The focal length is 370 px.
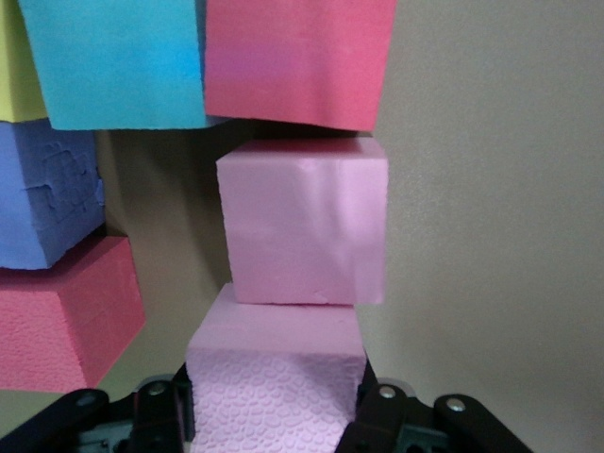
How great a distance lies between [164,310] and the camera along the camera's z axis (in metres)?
0.226

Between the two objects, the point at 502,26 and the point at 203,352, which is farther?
the point at 502,26

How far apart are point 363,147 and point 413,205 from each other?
0.057 metres

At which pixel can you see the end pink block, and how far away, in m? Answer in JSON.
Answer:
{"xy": [274, 395], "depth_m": 0.120}

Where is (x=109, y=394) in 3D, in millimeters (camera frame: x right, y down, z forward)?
(-137, 116, 255)

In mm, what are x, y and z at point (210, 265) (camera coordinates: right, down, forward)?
(-55, 20, 213)

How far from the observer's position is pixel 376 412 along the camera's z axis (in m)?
0.102

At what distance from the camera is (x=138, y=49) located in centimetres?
12.0

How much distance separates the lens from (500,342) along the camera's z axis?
8.54 inches

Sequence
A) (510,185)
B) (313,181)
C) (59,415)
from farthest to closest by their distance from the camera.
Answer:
1. (510,185)
2. (313,181)
3. (59,415)

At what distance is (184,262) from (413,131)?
0.145 meters

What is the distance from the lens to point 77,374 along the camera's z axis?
17.5cm

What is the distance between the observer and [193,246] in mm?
209

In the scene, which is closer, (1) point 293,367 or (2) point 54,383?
(1) point 293,367

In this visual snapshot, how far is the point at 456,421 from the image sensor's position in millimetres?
99

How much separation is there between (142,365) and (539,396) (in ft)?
0.848

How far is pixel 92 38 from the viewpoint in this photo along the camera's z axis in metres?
0.119

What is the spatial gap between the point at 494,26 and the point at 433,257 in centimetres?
11.3
